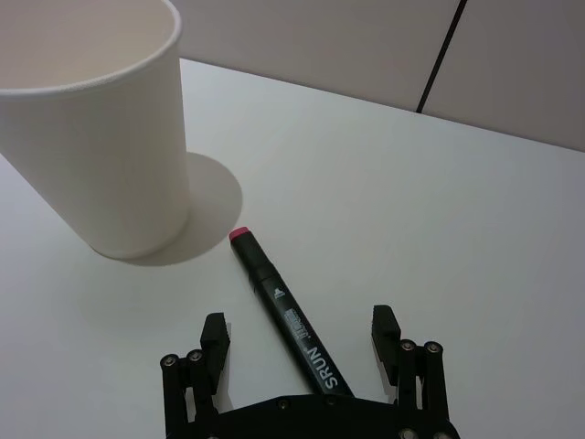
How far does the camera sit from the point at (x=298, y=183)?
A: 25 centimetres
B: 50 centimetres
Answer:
A: 25 centimetres
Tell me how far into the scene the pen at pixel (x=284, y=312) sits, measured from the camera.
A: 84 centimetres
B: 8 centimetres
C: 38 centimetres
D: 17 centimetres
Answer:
D: 17 centimetres
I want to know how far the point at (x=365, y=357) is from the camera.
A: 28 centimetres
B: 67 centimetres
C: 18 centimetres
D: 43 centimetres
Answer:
C: 18 centimetres
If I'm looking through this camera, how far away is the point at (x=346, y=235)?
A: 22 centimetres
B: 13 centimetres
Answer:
A: 22 centimetres
